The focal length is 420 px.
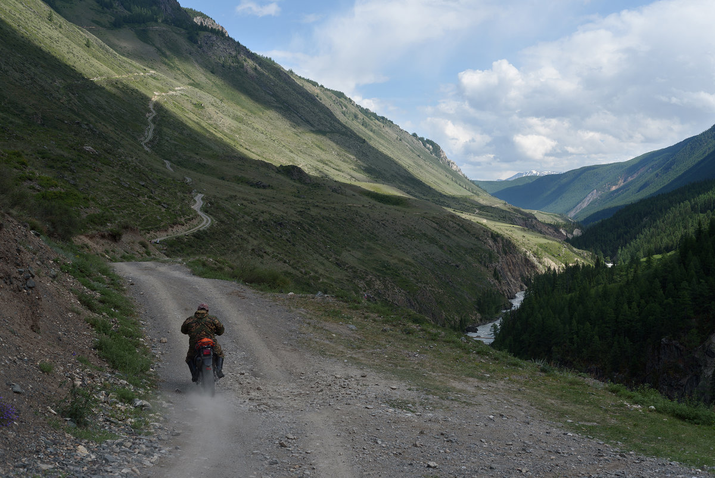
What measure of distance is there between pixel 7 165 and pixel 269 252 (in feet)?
105

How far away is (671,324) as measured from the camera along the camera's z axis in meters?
71.3

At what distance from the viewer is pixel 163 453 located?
27.2 feet

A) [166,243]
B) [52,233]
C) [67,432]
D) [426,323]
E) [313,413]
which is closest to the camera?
[67,432]

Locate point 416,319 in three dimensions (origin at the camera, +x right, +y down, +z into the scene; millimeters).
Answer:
(3493, 4739, 24578)

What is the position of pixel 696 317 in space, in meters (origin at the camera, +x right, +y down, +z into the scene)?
(57.81, 13.42, 71.19)

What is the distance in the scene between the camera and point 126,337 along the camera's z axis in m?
15.3

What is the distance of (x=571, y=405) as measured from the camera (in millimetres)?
14445

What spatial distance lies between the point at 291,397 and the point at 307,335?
719cm

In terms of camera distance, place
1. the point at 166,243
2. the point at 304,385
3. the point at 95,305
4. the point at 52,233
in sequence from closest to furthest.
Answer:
1. the point at 304,385
2. the point at 95,305
3. the point at 52,233
4. the point at 166,243

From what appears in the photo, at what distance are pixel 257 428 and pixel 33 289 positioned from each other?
8575mm

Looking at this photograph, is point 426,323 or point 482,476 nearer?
point 482,476

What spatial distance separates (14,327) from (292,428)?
739 cm

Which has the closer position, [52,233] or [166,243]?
[52,233]

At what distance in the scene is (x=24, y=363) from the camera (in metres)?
9.23

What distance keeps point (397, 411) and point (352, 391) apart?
1957 mm

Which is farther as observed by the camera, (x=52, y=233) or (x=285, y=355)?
(x=52, y=233)

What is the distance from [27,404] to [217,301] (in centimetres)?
1549

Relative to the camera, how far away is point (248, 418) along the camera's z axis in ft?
35.0

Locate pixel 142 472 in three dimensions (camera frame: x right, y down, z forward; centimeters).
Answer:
(-381, 412, 738)

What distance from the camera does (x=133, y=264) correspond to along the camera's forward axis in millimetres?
32625

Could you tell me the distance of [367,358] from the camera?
17547mm

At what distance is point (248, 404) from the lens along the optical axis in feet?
38.4
